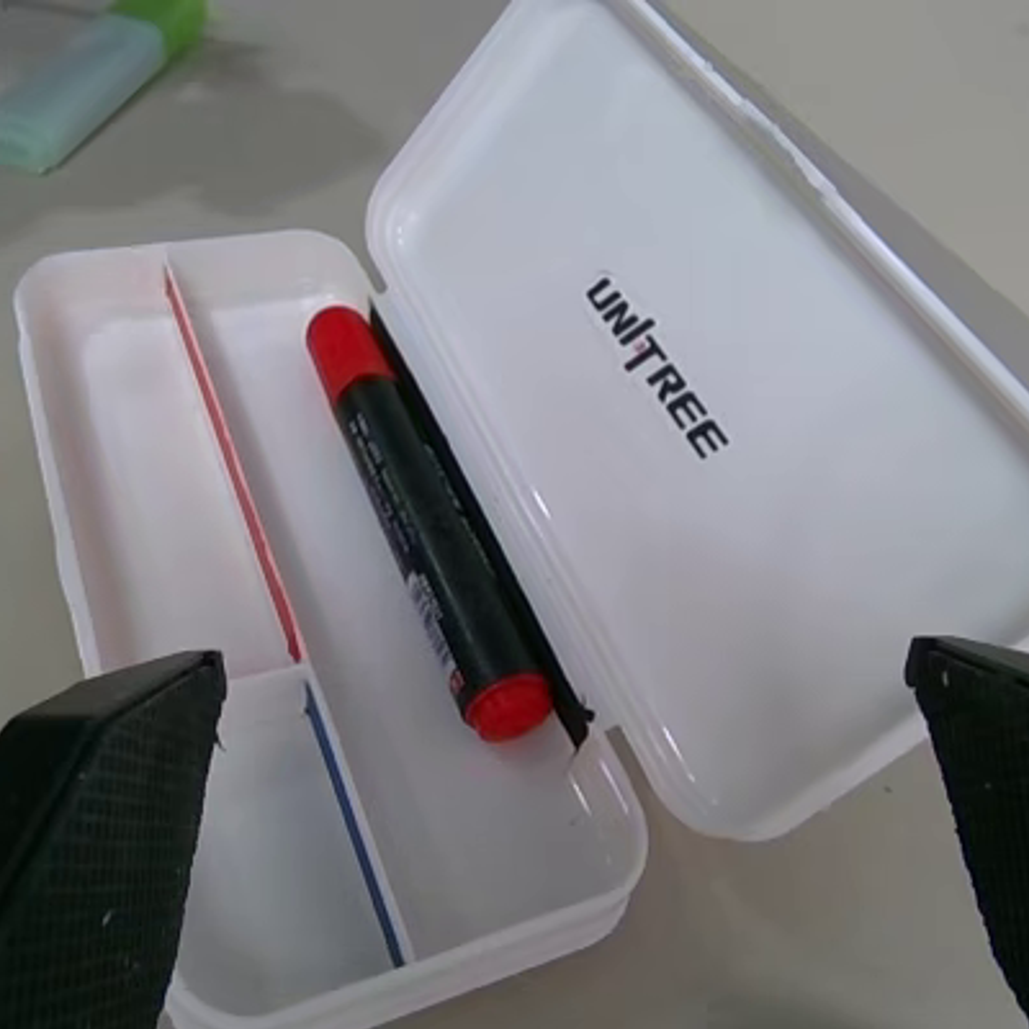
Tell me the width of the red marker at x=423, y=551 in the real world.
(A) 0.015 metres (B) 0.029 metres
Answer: (A) 0.015 metres
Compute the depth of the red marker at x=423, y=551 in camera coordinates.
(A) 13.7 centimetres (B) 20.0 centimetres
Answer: (B) 20.0 centimetres
